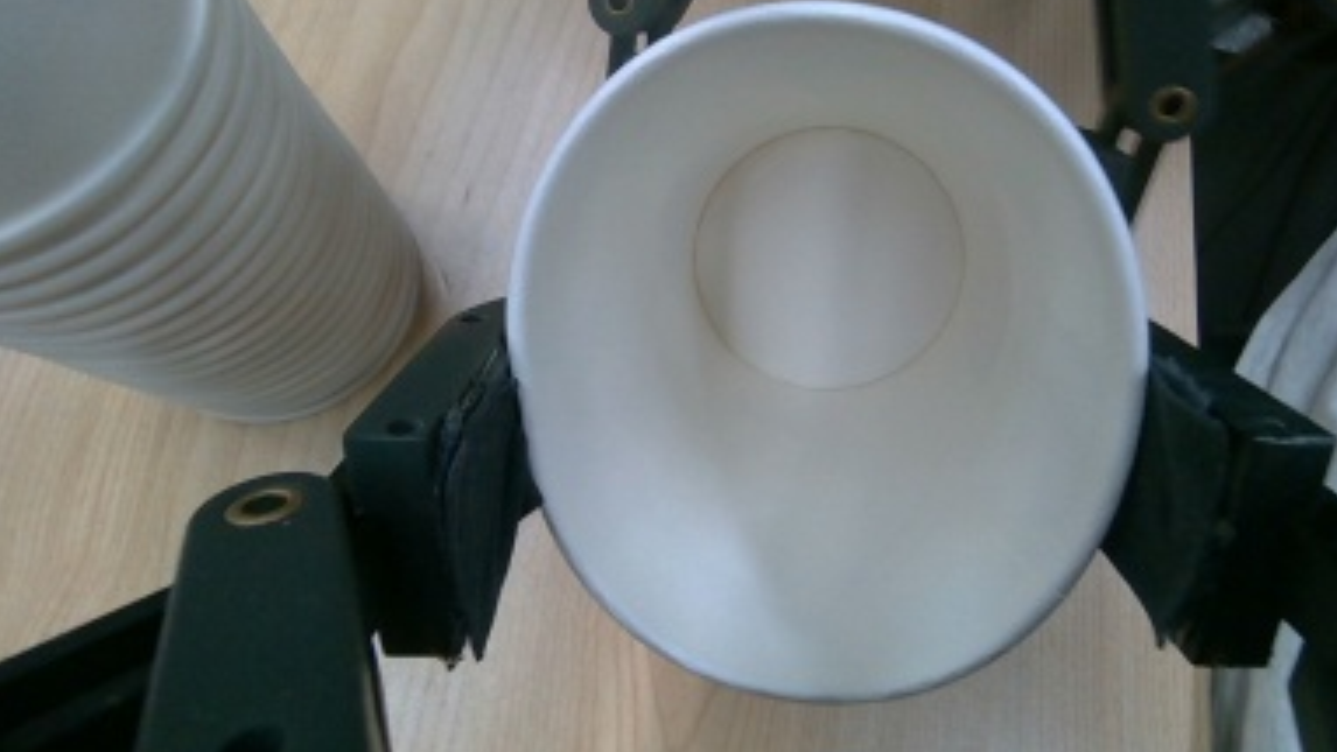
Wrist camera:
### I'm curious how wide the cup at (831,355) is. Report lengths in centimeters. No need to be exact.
About 7 centimeters

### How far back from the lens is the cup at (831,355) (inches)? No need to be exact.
About 6 inches

